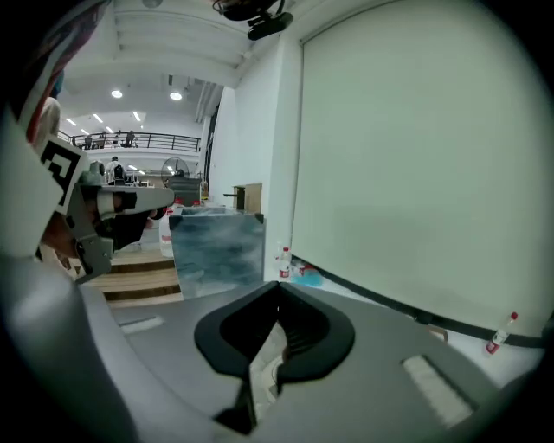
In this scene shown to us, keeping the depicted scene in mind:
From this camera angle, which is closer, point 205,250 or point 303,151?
point 205,250

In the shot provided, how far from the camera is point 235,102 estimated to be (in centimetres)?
143.2

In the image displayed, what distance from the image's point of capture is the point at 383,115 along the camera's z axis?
41.7 centimetres

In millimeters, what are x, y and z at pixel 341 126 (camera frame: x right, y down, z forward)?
(348, -506, 599)

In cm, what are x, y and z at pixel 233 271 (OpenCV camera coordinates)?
(-27.0, 31.8, 72.3)

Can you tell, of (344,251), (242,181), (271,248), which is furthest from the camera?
(242,181)

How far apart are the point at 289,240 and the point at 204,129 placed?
6528 millimetres

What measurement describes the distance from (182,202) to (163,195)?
185.6cm

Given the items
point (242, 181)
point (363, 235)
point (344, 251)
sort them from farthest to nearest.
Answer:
1. point (242, 181)
2. point (344, 251)
3. point (363, 235)

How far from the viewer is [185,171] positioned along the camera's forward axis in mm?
2492

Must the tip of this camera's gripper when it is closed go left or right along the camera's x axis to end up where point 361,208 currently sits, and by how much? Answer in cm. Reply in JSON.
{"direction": "right", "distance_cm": 40.6}

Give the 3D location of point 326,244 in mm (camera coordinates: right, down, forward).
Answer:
(281, 156, 731)

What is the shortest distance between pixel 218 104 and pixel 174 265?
5.975 m

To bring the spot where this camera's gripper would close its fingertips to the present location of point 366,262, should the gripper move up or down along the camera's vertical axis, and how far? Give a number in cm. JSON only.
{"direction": "down", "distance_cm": 16.7}

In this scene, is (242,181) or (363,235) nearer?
(363,235)

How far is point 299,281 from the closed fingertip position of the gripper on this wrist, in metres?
0.762

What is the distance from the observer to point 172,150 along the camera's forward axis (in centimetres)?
467.2

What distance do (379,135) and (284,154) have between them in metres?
0.546

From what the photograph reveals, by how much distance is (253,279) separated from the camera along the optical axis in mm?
826

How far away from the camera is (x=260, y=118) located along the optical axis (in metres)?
0.874

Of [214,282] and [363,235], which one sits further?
[214,282]

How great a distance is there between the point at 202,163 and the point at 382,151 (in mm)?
6304

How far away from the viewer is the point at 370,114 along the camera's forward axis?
0.464 m

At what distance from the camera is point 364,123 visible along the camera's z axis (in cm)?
49.8

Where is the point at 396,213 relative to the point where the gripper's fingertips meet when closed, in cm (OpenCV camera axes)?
(50.9, -7.2, 33.8)

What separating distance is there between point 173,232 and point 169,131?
7.124 metres

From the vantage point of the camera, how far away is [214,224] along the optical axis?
61.2 centimetres
